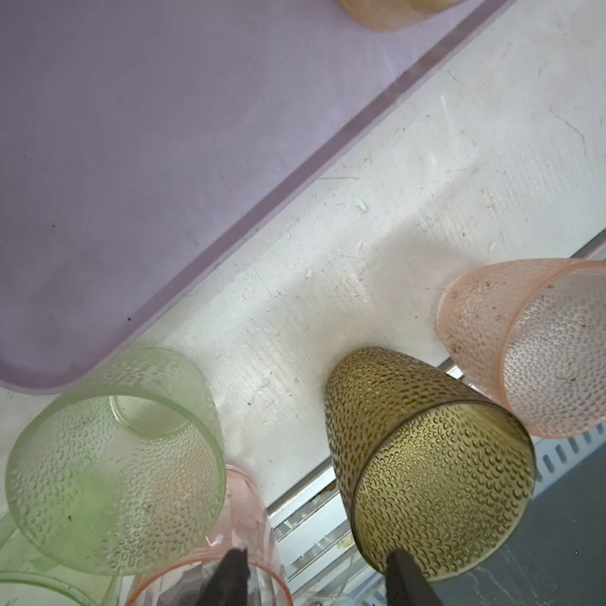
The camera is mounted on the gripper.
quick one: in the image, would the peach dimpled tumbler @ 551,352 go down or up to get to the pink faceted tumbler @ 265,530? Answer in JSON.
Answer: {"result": "down"}
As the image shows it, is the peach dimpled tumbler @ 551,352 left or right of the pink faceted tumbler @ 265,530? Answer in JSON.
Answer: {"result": "right"}
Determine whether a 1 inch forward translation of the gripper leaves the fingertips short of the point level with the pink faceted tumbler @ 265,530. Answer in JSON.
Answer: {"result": true}
